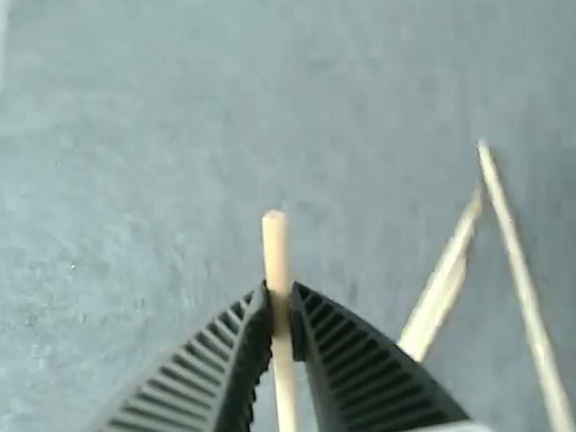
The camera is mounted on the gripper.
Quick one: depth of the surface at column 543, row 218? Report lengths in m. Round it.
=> Its depth is about 0.27 m.
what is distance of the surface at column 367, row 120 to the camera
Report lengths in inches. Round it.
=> Estimated at 12 in.
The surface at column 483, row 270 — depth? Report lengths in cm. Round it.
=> Somewhere near 27 cm.
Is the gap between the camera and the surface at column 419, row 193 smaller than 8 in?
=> no
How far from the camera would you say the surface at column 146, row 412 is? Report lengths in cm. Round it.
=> The depth is 9 cm.
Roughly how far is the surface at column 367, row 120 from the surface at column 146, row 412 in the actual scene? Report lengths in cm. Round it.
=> It's about 26 cm.
